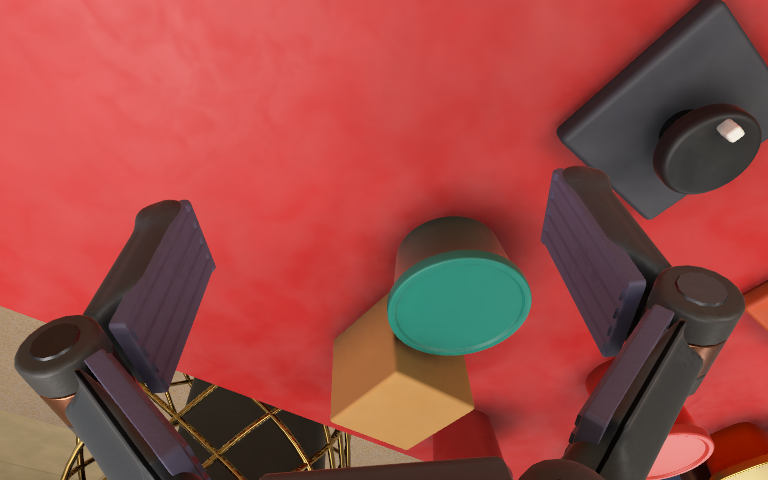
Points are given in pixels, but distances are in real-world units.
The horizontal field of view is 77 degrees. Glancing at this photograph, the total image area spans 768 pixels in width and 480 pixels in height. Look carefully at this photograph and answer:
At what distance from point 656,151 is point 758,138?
0.052 m

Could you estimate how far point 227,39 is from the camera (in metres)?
0.278

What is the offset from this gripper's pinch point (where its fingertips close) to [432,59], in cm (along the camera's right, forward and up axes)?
(3.2, 15.4, 10.3)

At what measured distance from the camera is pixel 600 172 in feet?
0.405

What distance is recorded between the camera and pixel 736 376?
0.527m

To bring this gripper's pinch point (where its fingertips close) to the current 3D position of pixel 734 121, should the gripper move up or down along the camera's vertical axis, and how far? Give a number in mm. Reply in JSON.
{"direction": "up", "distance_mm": 60}

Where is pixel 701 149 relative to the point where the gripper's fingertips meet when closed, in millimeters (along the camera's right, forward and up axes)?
(186, 141, 46)

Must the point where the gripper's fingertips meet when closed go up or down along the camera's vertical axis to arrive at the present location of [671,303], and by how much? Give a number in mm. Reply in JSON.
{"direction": "down", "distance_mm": 18}

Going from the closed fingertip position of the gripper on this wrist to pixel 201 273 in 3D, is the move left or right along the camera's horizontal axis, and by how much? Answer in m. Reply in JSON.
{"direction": "left", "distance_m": 0.048}

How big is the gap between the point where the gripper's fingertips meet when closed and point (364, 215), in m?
0.228

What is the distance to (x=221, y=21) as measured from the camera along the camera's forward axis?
10.70 inches

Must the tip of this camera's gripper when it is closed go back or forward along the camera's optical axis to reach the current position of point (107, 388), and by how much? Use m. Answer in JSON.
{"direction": "back", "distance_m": 0.053}

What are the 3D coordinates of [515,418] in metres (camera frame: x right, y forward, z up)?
(0.154, 0.563, -0.209)

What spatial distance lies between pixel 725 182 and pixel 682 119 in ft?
0.173

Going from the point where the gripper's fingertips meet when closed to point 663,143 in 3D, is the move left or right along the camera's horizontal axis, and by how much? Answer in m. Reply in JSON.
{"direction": "right", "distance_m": 0.167}

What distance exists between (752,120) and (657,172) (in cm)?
5.3

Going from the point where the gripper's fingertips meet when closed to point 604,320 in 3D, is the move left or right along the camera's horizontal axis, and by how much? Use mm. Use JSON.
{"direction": "right", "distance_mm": 51}

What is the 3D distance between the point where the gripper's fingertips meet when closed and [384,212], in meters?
0.227

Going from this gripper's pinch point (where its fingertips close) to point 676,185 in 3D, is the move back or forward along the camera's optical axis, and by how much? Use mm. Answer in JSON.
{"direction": "forward", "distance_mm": 157}

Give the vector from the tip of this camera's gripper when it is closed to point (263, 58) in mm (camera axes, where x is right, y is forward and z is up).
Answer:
(-69, 150, 102)
